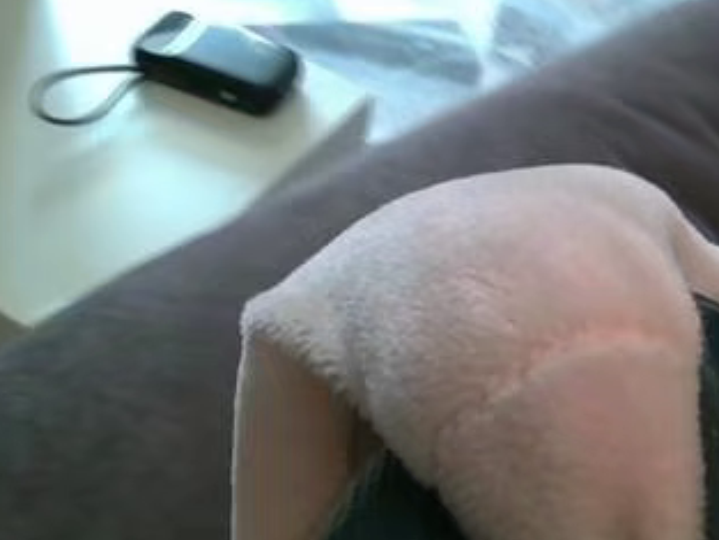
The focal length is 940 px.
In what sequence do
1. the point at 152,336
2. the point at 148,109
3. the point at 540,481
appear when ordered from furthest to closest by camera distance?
the point at 148,109
the point at 152,336
the point at 540,481

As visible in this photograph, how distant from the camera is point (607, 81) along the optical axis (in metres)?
0.482

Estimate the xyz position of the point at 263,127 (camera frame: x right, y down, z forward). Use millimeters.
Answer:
(-73, -111, 747)

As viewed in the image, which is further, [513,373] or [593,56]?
[593,56]

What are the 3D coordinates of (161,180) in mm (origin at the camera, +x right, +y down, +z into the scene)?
(-138, -64, 689)

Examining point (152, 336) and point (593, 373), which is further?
point (152, 336)

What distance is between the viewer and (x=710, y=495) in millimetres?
56

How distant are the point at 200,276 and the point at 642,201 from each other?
0.279m

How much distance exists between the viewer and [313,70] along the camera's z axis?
80.3 cm

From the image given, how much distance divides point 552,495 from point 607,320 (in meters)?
0.013

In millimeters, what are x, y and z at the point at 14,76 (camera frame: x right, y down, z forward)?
(-256, -145, 743)

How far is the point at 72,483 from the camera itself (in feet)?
0.901

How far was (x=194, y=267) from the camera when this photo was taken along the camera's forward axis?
0.354 metres

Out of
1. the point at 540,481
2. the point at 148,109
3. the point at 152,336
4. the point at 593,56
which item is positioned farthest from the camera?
the point at 148,109

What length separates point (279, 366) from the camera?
0.250 ft

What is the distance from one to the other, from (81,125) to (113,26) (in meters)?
0.124

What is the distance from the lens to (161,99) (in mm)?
748

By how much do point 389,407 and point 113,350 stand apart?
26.7cm

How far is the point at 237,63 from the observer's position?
2.480 feet

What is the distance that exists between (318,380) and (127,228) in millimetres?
600

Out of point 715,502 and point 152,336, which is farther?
point 152,336

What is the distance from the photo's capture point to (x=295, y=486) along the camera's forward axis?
0.277ft

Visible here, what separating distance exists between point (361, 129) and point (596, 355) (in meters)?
0.757
